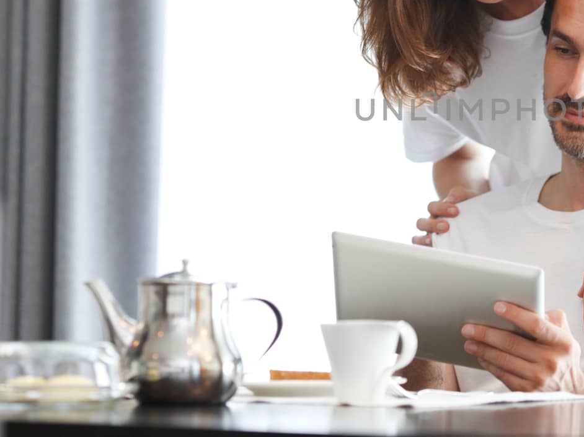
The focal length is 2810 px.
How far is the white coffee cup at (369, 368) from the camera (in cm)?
264.2
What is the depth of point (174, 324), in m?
2.617
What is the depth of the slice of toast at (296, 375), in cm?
337.9
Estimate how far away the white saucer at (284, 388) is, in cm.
276.7
